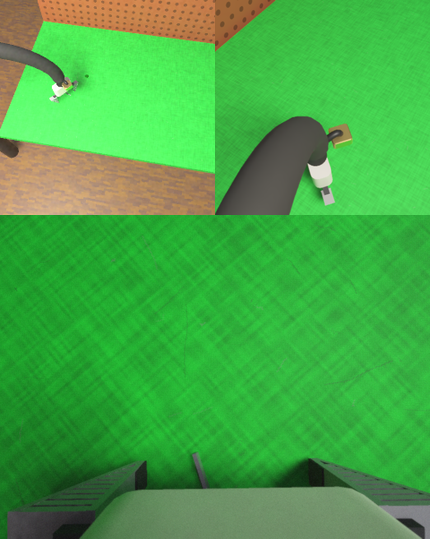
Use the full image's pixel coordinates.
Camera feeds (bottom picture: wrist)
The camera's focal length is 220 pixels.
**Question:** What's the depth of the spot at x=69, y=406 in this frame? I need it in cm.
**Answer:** Approximately 15 cm.

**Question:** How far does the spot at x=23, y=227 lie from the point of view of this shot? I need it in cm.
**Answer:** Approximately 16 cm.

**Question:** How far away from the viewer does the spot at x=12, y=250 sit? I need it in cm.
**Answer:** Approximately 16 cm.

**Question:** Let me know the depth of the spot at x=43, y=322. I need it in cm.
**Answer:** Approximately 15 cm.

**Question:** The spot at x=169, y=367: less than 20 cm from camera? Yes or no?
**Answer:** Yes.

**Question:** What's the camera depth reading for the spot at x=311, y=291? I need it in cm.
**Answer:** Approximately 15 cm.

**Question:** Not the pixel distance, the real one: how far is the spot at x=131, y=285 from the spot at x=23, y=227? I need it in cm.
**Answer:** Approximately 9 cm.

